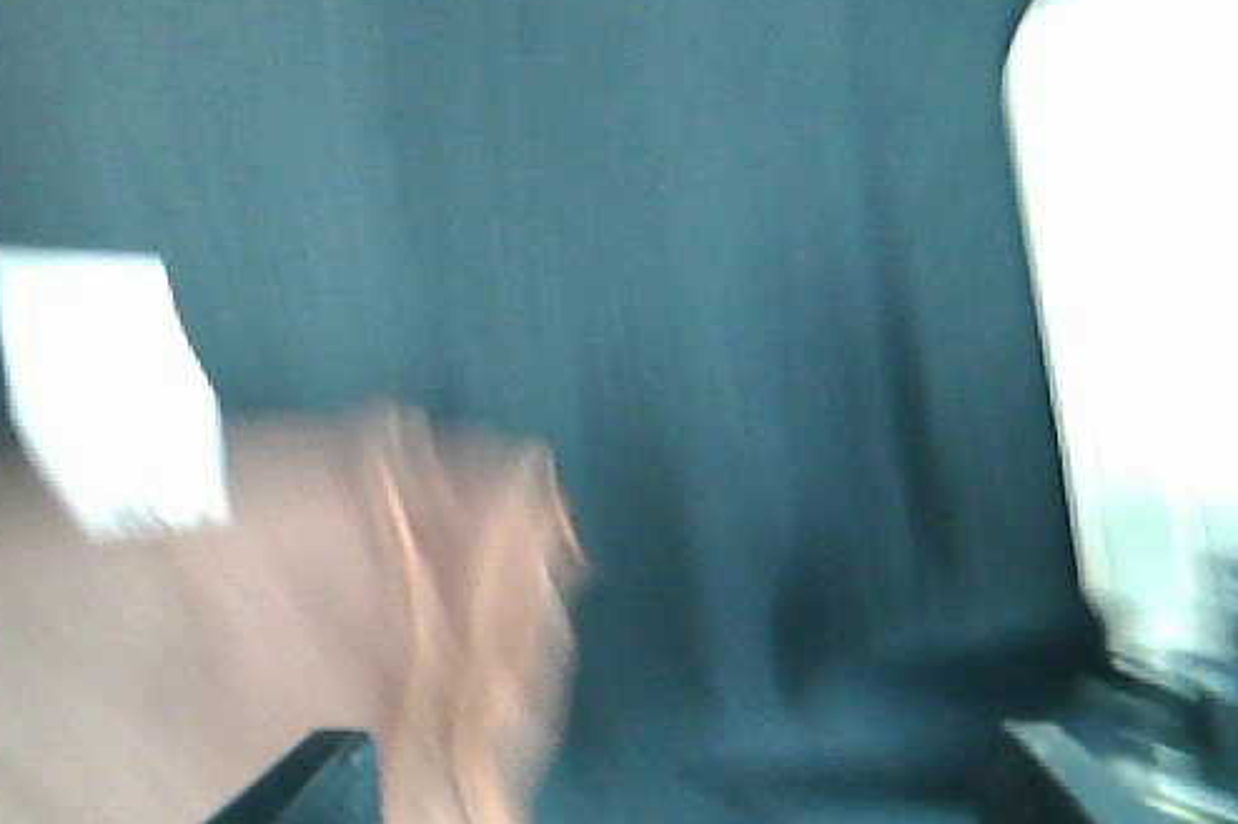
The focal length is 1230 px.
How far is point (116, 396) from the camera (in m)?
0.228
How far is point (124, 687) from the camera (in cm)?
22.1
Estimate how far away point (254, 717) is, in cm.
23.6
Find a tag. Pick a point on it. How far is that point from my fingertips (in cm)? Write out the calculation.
Where the fingertips would meet: pixel (678, 815), depth ≈ 12.1 cm
Tag: pixel (109, 389), depth ≈ 22.8 cm
Ahead = object depth − fingertip depth = 22.8 − 12.1 = 10.7 cm
Right of the fingertips ≈ -10.4 cm
Down from the fingertips ≈ -5.0 cm
Total distance = √(ahead² + right² + down²) = √(10.7² + (-10.4)² + (-5.0)²) = 15.7 cm
